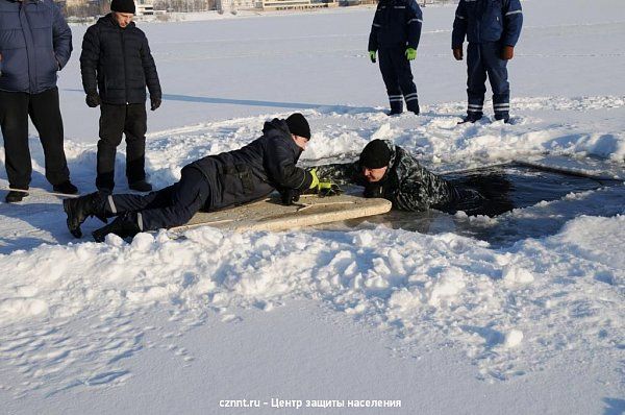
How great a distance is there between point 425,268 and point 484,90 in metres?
5.21

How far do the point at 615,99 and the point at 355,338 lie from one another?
7.72 m

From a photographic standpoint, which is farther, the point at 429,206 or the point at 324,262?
the point at 429,206

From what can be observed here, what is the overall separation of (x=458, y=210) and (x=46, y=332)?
3054 mm

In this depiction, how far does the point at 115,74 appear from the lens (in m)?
5.44

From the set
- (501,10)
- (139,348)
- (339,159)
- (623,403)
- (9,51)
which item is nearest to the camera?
(623,403)

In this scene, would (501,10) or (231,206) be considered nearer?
(231,206)

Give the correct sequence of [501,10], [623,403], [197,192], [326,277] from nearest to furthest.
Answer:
[623,403] → [326,277] → [197,192] → [501,10]

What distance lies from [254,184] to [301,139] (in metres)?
0.44

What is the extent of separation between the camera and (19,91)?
5344mm

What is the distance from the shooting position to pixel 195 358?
2.82 metres

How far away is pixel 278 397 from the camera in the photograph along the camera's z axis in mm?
2535

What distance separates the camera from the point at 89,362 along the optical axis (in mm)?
2787

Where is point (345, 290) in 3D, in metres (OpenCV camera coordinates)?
(0.16, 0.41, 3.38)

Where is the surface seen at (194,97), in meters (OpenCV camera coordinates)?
(-2.08, -1.94, 12.09)

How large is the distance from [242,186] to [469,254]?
1.63 m

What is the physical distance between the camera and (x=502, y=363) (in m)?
2.71

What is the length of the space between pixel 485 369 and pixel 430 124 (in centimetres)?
547

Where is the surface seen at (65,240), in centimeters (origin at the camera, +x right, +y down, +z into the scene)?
(-164, 22, 454)

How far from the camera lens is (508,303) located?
3.16m

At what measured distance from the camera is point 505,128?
7379 millimetres

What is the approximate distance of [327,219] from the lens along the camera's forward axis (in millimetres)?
4695

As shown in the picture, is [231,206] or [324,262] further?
[231,206]
